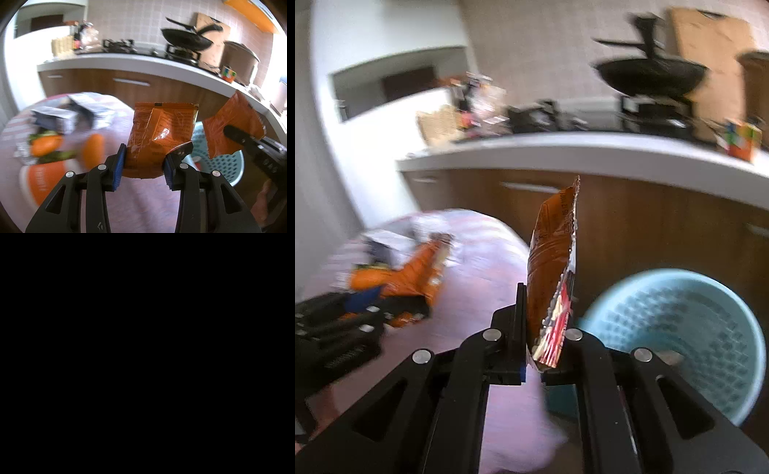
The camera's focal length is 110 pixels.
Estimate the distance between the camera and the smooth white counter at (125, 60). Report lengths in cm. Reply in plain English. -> Estimated at 35.6 cm.
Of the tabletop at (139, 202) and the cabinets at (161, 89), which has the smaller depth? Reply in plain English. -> The tabletop, it seems.
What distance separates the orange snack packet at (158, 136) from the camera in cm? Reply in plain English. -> Depth: 10.5 cm.
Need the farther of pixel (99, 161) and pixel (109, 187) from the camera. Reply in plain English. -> Farther: pixel (99, 161)
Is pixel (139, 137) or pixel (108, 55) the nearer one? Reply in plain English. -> Pixel (139, 137) is nearer.
